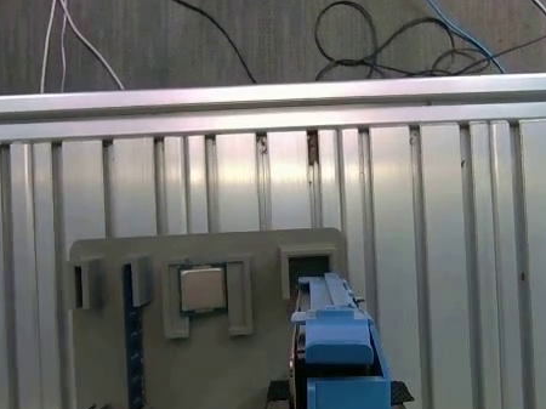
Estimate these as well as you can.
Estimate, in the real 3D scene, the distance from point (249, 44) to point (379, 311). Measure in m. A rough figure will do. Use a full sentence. A string stretched from point (249, 44) to point (379, 311) would measure 1.0 meters.
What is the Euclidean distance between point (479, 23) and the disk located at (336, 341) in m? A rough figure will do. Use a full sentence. distance from point (479, 23) to the disk located at (336, 341) is roughly 1.3 meters
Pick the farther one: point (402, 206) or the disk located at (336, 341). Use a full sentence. In terms of distance to the camera, between point (402, 206) and the disk located at (336, 341) the larger belongs to point (402, 206).
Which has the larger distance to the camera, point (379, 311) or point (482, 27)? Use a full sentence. Of point (379, 311) and point (482, 27), the one farther from the camera is point (482, 27).
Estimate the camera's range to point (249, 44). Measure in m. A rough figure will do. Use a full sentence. From the viewpoint of this photo, point (249, 44) is 1.2 meters away.
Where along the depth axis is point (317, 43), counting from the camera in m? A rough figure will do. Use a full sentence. The estimated depth of point (317, 43) from the camera is 1.2 meters.
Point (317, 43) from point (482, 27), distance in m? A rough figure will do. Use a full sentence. In the real scene, point (317, 43) and point (482, 27) are separated by 0.4 meters, point to point.
